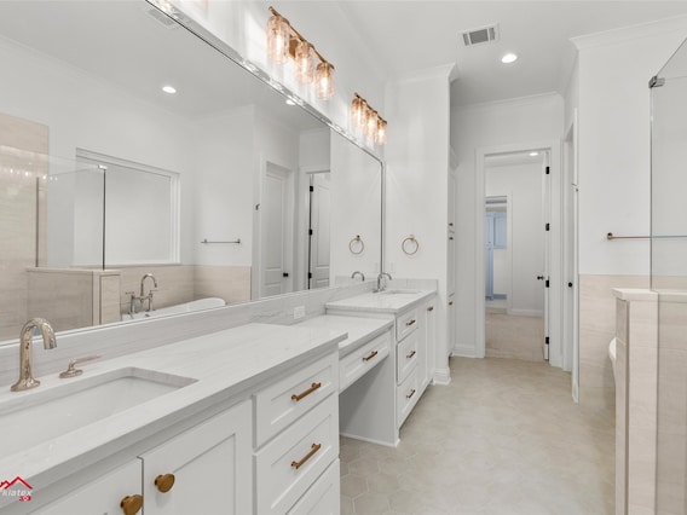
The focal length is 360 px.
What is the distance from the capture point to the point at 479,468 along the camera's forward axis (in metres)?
1.95

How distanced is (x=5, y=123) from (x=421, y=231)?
113 inches

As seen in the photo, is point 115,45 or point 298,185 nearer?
point 115,45

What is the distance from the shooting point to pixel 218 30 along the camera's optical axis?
1571 mm

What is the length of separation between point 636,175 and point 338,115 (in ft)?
7.73

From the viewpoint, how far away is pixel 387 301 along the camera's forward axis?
8.41 feet

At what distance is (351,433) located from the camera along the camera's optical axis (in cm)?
231

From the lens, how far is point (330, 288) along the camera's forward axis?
2494 mm

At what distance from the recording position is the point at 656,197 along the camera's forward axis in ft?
5.03

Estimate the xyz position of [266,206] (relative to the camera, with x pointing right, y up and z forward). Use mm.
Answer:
(-394, 266, 1880)

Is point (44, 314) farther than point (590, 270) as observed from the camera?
No

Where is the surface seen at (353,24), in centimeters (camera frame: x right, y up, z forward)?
(8, 174, 268)

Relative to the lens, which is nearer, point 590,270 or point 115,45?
point 115,45

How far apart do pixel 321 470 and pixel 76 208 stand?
3.83 ft

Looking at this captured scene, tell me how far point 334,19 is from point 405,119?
3.87 ft

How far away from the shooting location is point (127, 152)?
3.98ft

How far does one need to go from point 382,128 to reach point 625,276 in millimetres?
2323

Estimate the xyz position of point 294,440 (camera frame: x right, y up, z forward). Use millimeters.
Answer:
(-153, -582, 1148)

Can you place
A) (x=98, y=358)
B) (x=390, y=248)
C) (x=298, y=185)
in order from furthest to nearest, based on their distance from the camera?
1. (x=390, y=248)
2. (x=298, y=185)
3. (x=98, y=358)

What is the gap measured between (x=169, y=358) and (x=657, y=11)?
375 centimetres

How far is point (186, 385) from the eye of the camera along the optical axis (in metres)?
0.94

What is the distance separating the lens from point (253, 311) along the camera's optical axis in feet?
5.78

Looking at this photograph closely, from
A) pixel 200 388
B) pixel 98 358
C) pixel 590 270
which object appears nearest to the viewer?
pixel 200 388
